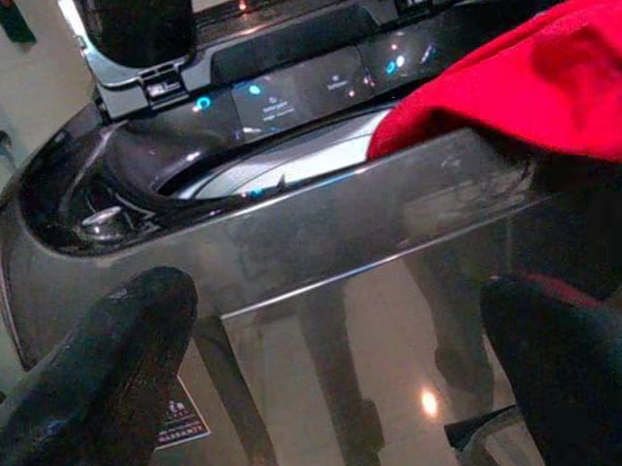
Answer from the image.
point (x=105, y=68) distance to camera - 481 mm.
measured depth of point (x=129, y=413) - 67 mm.
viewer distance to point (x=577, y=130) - 206 mm.
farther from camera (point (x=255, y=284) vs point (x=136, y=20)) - Point (x=136, y=20).
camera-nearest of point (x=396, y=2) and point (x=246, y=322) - Point (x=246, y=322).
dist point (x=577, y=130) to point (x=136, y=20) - 436 mm.
